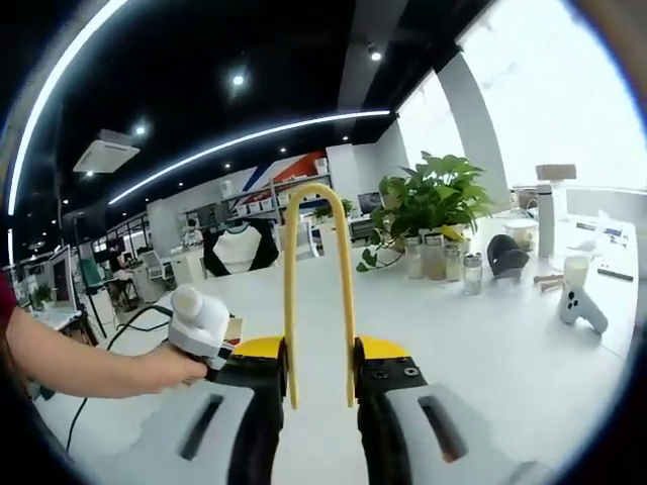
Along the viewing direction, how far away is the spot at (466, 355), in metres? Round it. 0.23 m
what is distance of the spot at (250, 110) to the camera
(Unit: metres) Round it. 2.90 m
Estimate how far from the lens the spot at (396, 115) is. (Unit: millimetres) 3450 mm
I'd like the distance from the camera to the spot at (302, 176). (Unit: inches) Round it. 197 in
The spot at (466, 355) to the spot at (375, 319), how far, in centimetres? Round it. 21 cm
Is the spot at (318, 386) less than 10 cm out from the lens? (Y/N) N
